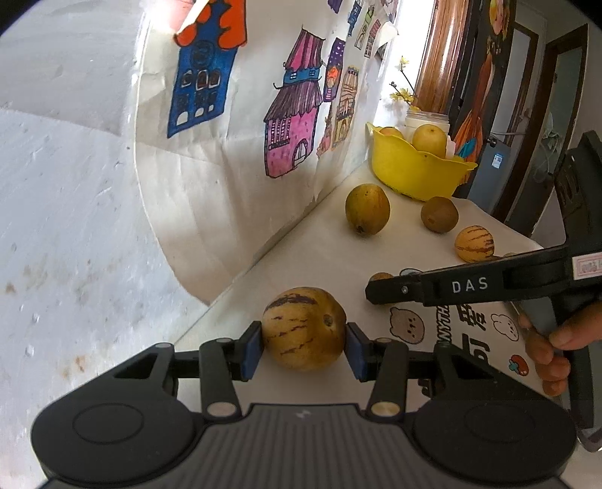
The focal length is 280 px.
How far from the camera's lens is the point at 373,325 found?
201 mm

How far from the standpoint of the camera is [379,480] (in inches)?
1.51

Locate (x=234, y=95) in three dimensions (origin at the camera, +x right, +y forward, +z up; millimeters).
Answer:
(-34, 115, 81)

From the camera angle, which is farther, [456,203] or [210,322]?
[456,203]

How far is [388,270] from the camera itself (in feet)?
0.874

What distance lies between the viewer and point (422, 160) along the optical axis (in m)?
0.381

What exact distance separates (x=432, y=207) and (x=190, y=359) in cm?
36.3

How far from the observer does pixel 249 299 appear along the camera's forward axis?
192mm

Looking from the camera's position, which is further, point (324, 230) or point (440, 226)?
point (440, 226)

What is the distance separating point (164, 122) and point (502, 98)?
2.553 m

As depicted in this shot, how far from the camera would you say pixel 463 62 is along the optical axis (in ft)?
1.862

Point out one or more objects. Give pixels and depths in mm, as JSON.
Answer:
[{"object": "purple-striped yellow melon", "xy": [303, 328], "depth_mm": 126}]

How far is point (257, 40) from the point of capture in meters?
0.105

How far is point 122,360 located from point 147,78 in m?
0.126

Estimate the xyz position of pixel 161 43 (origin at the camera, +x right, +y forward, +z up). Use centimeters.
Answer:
(-5.0, 6.5, 7.7)

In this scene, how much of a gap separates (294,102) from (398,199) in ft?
1.032

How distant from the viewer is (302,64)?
154mm

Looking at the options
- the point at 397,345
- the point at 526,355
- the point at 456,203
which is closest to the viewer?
the point at 397,345
